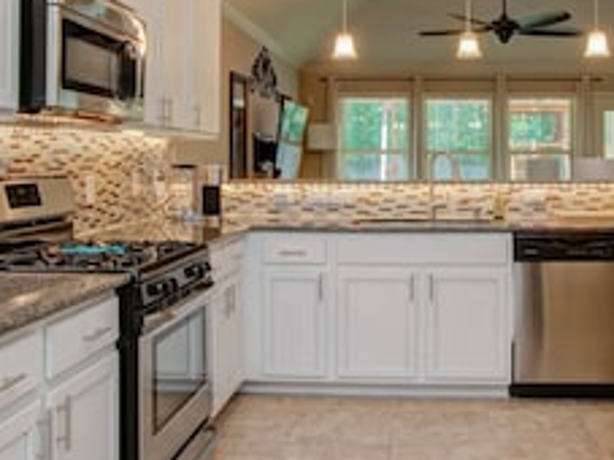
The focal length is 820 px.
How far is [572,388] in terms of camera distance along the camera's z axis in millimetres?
4291

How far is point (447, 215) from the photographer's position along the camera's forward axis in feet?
16.3

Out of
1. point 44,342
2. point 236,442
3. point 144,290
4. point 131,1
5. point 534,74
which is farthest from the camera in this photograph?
point 534,74

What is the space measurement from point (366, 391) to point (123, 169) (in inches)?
68.3

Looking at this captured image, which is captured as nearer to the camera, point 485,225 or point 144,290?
point 144,290

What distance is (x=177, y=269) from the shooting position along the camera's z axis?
9.38 feet

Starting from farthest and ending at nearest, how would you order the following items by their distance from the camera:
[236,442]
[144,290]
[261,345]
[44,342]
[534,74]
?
[534,74], [261,345], [236,442], [144,290], [44,342]

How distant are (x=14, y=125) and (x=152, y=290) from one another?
32.7 inches

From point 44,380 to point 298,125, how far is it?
22.0 feet

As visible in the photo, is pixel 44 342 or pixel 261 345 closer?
pixel 44 342

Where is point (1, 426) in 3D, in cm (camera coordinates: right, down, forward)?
(-65, 41, 185)

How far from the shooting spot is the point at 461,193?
4.96m

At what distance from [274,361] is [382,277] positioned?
0.73m

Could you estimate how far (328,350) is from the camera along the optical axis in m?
4.42

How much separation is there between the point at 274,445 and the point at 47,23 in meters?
2.12

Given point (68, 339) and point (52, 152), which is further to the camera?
point (52, 152)

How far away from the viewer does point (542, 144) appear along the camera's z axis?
945cm

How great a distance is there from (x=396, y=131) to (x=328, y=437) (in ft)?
20.8

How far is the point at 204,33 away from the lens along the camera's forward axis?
14.3ft

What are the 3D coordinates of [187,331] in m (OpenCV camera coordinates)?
(-0.42, 0.35, 3.03)

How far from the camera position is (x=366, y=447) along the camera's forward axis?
12.1ft

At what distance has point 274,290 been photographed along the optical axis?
4441mm

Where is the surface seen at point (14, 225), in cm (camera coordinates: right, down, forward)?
(-98, -2, 284)
